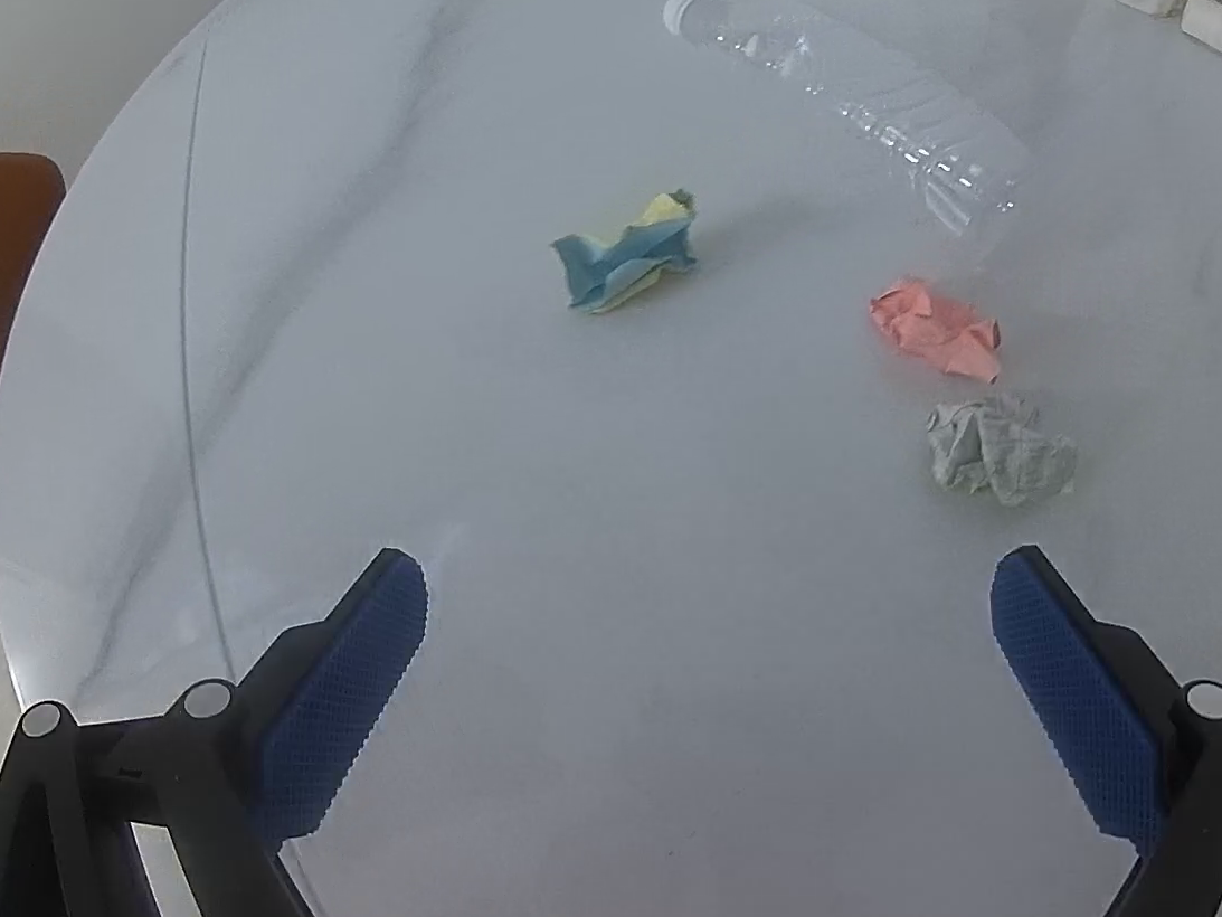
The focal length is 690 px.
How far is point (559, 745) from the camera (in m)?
0.211
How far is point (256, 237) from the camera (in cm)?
35.6
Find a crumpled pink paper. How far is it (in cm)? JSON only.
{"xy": [937, 328], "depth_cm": 25.6}
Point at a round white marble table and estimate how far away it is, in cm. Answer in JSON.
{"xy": [375, 409], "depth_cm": 28.7}
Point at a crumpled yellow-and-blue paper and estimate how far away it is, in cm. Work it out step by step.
Position in the image: (626, 255)
Edge pixels: (566, 282), (691, 228)
Span in pixels = √((691 - 566)² + (282 - 228)²) = 136 px
Actual span ≈ 5.9 cm
Depth = focal length · actual span / span in pixels = 690 · 5.9 / 136 = 29.9 cm
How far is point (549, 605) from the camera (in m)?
0.238
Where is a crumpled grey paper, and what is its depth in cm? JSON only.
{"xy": [998, 451], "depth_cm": 22.5}
